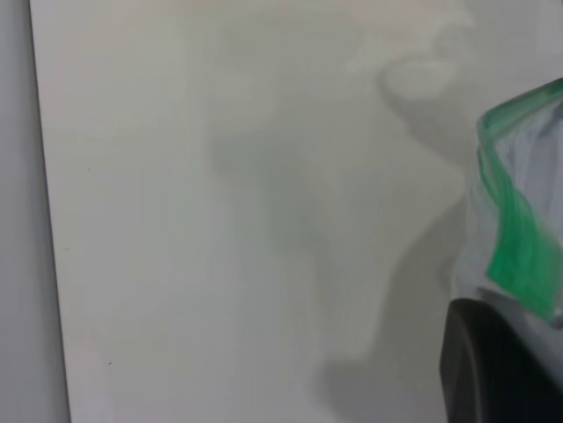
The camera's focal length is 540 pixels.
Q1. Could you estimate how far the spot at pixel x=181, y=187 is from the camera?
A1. approx. 37.4 cm

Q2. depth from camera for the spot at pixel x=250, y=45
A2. approx. 37.3 cm

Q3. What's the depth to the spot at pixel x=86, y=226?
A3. approx. 38.1 cm

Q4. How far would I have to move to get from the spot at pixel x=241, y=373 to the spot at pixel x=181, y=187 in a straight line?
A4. approx. 13.1 cm

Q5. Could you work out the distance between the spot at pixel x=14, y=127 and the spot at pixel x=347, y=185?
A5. approx. 23.3 cm

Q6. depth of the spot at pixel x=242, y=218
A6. approx. 36.6 cm

